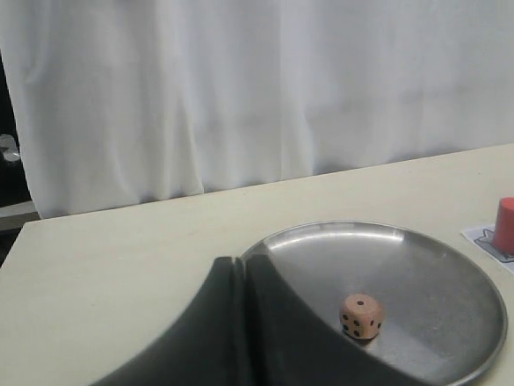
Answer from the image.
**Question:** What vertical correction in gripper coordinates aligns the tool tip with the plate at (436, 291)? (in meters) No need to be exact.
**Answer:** 0.17 m down

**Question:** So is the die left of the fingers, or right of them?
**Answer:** right

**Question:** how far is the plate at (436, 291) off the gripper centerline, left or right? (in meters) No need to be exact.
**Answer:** 0.19 m to the right

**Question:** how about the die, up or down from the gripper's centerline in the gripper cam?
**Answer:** down

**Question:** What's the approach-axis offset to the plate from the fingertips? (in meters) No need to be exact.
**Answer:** about 0.26 m

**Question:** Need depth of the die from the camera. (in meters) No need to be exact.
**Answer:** about 0.36 m

